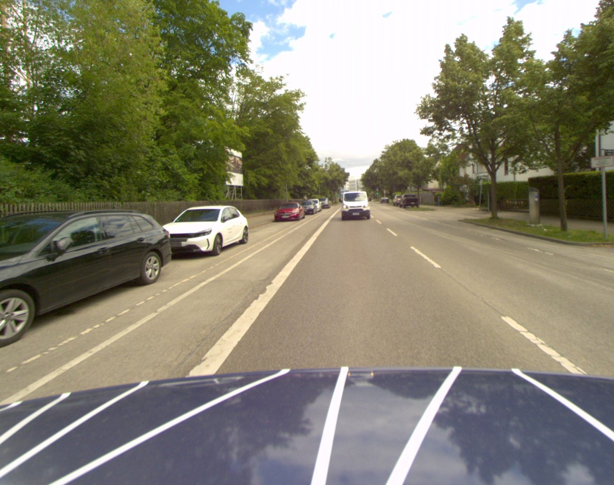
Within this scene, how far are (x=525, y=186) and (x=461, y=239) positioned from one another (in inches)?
706

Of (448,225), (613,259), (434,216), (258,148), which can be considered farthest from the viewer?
(258,148)

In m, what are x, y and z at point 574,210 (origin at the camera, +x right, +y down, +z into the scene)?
(13.71, -1.57, 15.43)

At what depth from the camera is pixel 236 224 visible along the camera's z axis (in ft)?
38.3

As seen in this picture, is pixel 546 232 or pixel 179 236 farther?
pixel 546 232

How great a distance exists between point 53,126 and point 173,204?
5.91 metres

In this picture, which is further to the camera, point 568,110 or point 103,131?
point 103,131

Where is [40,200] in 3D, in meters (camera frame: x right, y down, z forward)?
(-7.34, -1.25, 10.19)

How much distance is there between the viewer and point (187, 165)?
1955 centimetres

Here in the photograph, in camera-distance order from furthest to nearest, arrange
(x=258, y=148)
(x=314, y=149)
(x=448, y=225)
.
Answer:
1. (x=314, y=149)
2. (x=258, y=148)
3. (x=448, y=225)

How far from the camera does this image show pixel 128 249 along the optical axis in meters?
6.43

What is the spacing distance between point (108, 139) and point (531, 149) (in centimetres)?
2041

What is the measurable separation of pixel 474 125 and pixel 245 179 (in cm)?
2257

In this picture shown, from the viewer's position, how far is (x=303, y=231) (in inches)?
683

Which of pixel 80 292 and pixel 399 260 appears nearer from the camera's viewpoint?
pixel 80 292

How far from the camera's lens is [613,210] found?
12985 mm

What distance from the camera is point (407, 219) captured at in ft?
69.2

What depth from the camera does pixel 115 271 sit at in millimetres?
6025

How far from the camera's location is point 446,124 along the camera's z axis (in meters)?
16.9

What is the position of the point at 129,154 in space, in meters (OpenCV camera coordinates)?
(-6.87, -3.53, 13.69)

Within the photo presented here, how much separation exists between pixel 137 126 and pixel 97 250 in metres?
10.0

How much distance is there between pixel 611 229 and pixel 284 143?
26.3 m

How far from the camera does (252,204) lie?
28.7 meters
